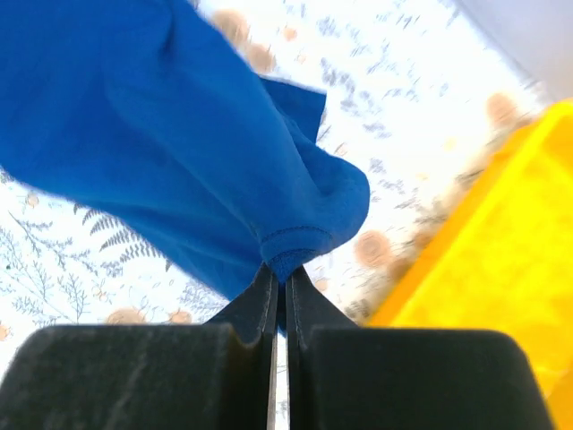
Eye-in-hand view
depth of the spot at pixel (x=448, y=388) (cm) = 3
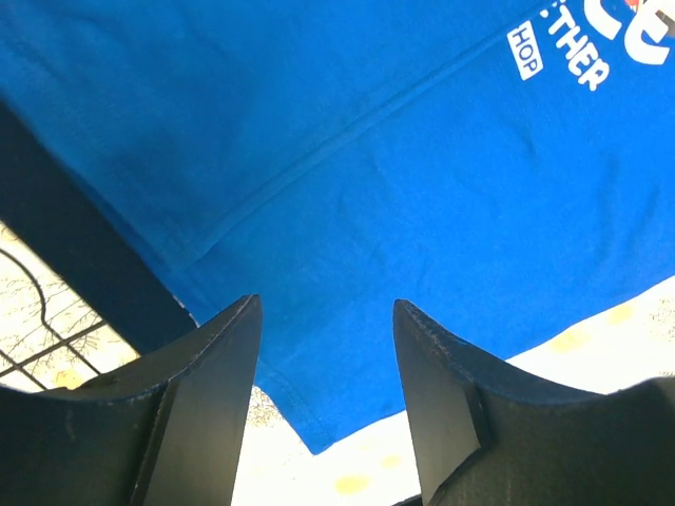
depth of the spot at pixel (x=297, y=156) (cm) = 22
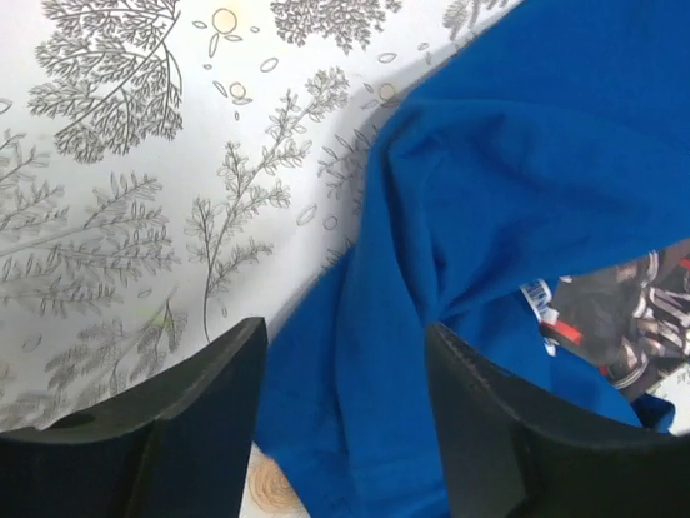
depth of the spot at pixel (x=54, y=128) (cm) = 18
